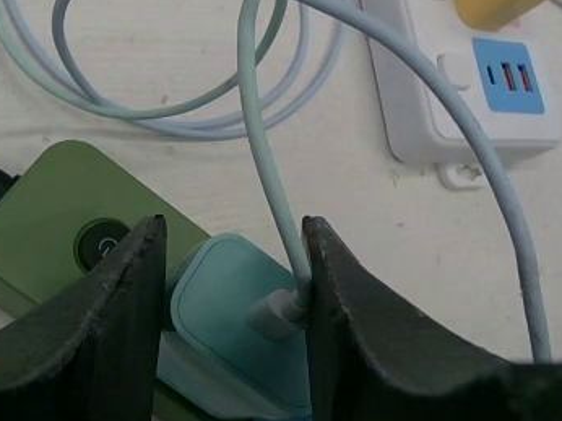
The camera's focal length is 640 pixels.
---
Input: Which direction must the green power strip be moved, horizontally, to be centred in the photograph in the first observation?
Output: Right.
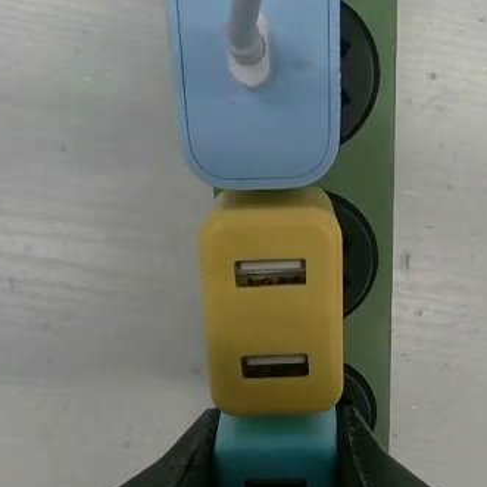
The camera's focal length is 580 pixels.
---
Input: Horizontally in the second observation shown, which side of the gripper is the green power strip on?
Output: Right.
